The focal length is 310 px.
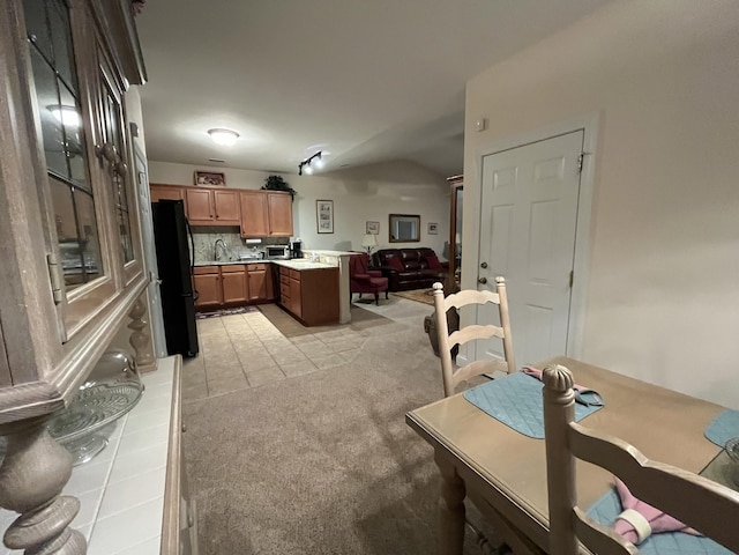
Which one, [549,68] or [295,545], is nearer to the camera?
[295,545]

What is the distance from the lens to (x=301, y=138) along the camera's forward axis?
164 inches

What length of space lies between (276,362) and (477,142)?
9.46 ft

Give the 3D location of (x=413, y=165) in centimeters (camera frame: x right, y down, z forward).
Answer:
(113, -282, 773)

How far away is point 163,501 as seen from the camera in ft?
2.34

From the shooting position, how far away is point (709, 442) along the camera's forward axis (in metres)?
0.85

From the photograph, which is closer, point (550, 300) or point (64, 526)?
point (64, 526)

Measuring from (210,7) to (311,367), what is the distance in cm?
282

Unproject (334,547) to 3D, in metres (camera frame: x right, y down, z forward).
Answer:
(-0.15, 1.16, 1.31)

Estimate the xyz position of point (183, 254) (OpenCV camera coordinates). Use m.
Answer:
(-1.89, -0.23, 3.09)

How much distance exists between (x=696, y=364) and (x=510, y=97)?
212 centimetres

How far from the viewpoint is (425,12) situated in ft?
6.07

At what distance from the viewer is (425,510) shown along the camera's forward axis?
1.48 meters

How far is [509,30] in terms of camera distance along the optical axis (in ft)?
6.64

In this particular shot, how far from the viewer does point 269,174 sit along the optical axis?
6188 millimetres

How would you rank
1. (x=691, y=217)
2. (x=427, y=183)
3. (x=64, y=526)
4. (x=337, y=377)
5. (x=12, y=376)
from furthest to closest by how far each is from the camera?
1. (x=427, y=183)
2. (x=337, y=377)
3. (x=691, y=217)
4. (x=64, y=526)
5. (x=12, y=376)

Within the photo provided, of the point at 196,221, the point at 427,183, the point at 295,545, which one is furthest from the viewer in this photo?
the point at 427,183

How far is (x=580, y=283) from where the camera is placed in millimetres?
2068

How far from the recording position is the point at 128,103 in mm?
2076

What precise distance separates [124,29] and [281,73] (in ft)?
5.21

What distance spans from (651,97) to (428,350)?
267 cm

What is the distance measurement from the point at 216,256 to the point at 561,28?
227 inches

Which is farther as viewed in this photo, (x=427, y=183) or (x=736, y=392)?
(x=427, y=183)
